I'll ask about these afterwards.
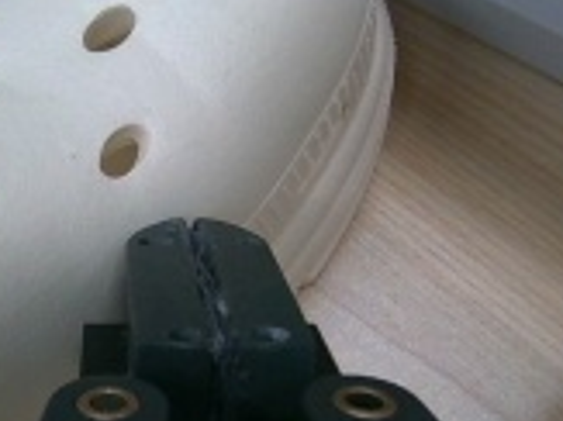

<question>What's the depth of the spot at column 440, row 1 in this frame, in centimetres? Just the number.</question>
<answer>18.9</answer>
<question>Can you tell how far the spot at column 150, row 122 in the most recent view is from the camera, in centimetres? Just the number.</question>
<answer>10.6</answer>
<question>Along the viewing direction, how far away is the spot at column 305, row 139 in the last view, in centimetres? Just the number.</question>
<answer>12.9</answer>
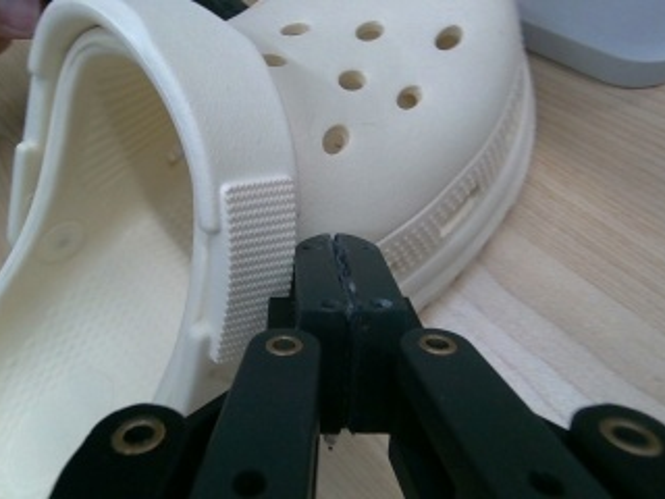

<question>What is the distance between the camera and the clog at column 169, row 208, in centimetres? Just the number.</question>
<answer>16.7</answer>
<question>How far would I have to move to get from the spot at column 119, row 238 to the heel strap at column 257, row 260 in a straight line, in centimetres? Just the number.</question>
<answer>10.1</answer>
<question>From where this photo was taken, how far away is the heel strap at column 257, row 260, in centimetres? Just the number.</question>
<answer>9.2</answer>
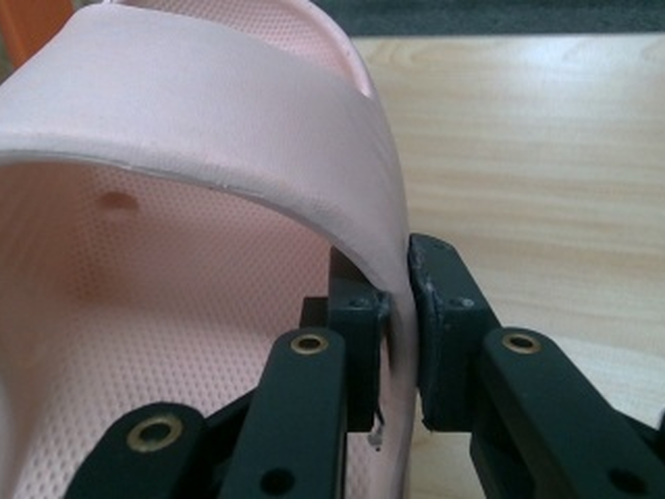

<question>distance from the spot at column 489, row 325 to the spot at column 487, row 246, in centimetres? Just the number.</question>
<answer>16.2</answer>
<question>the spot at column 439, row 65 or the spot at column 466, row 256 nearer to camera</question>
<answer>spot at column 466, row 256</answer>
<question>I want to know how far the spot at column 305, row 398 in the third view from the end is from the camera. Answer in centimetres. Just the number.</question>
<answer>7.5</answer>
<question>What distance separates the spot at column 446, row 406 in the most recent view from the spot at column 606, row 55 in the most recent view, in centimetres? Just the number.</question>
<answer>27.3</answer>
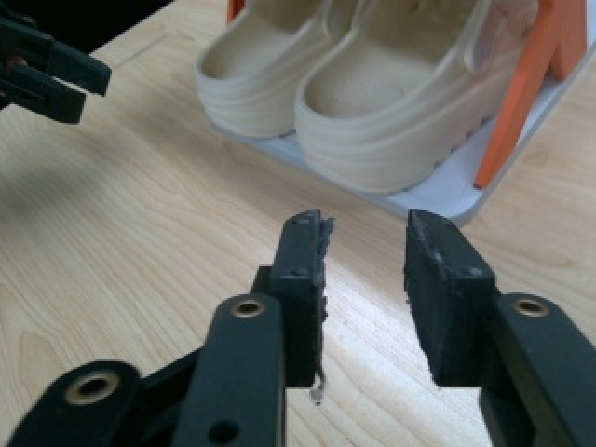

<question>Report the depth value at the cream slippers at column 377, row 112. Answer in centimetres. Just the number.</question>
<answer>19.9</answer>
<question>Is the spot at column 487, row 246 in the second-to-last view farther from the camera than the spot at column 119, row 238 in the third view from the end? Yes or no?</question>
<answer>Yes</answer>
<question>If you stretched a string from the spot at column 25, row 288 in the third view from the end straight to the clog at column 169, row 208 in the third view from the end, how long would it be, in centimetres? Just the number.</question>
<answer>5.8</answer>
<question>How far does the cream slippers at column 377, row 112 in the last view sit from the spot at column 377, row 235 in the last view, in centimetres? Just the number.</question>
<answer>7.2</answer>
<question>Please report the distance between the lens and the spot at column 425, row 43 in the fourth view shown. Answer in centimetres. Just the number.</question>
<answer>25.9</answer>
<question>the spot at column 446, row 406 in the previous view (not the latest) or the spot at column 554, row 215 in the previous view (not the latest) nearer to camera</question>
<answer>spot at column 446, row 406 in the previous view (not the latest)</answer>
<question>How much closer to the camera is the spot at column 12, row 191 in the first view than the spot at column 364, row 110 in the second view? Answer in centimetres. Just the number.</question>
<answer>4.1</answer>
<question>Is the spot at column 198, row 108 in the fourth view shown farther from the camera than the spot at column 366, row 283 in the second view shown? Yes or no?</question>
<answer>Yes</answer>
